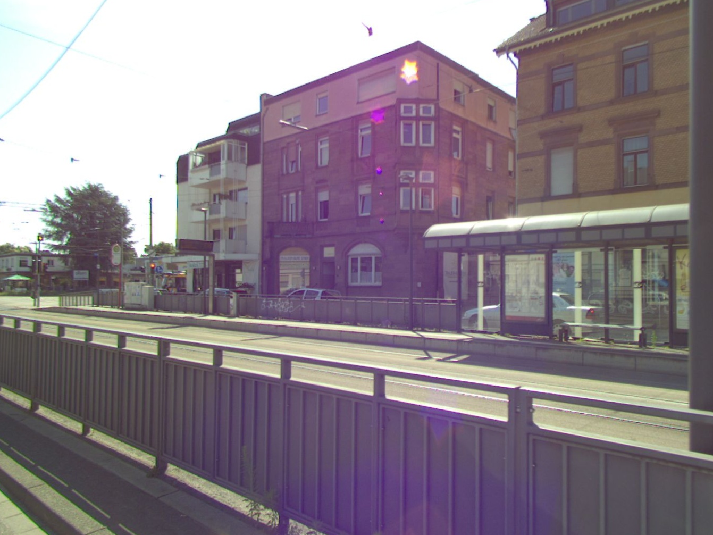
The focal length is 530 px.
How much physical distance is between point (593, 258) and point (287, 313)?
13.3 meters

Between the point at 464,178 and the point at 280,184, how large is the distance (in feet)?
42.0

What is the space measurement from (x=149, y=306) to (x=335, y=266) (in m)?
11.8

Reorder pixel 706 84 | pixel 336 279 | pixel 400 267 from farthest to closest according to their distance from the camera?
pixel 336 279, pixel 400 267, pixel 706 84

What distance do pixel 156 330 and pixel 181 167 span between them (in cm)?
2912

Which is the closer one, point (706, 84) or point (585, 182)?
point (706, 84)

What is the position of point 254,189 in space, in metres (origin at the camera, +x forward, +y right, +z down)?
(38.84, -7.37, -5.49)

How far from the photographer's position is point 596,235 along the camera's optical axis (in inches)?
428

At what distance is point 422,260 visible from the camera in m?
28.8

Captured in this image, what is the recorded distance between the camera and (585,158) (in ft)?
73.5

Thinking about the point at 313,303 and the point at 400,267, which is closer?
the point at 313,303

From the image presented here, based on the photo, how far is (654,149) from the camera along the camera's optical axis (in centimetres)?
2051

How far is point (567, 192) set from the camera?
23.0 meters

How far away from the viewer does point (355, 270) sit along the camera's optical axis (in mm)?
32143

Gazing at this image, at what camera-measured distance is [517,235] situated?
1214cm

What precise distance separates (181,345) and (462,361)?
7602 mm

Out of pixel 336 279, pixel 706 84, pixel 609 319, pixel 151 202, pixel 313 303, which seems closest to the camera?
pixel 706 84

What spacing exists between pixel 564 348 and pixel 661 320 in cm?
1087

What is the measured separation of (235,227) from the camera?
40.4 metres

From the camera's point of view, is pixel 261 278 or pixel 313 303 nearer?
pixel 313 303

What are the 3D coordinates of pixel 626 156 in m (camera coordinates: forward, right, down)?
(21.71, 11.29, -4.52)

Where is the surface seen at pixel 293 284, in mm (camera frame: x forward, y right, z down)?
(35135, -4147, 1113)

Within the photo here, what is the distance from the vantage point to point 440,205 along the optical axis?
30.1 metres
